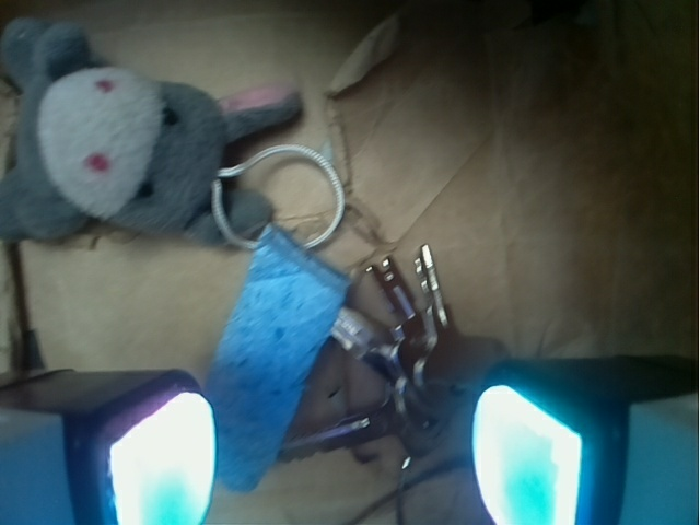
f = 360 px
Input: Estimate the distance that separates the light blue sponge @ (275, 356) and the surface at (559, 83). (Unit: cm)
Output: 11.2 cm.
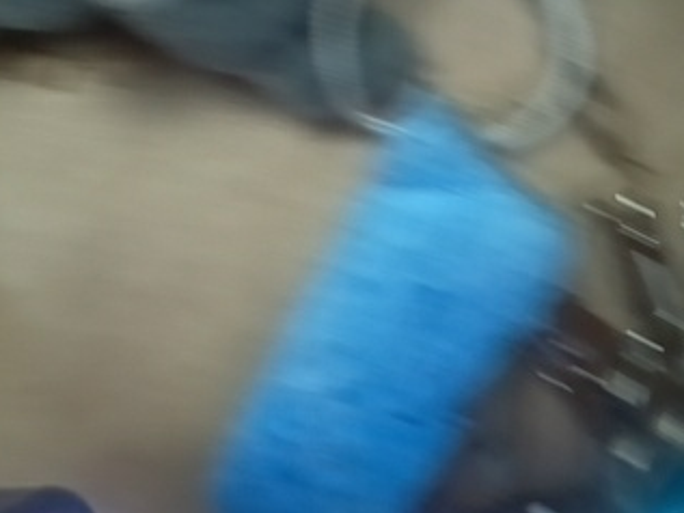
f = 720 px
Input: Estimate the distance that separates the surface at (329, 182) and the surface at (370, 85). (Unit: cm)
Output: 1.8 cm.
